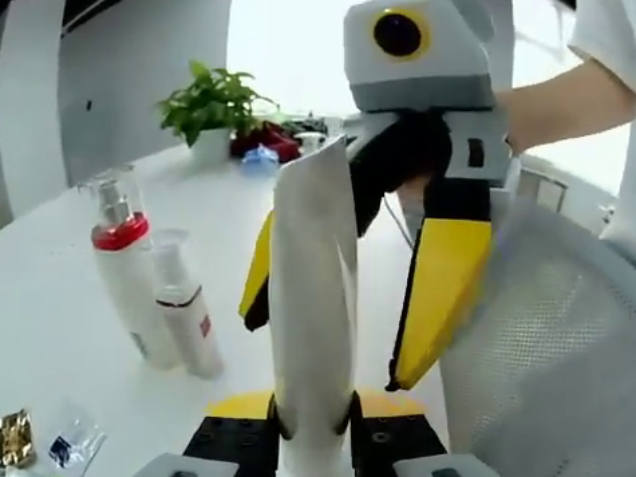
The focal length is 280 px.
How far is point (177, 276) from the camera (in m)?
0.162
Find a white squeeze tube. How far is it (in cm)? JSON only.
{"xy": [313, 231], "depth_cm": 7.0}
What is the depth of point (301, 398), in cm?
8.7
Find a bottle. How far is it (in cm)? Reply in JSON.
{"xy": [180, 300], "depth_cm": 16.6}
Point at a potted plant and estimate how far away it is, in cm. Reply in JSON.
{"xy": [204, 113], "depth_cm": 71.9}
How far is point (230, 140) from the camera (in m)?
0.889
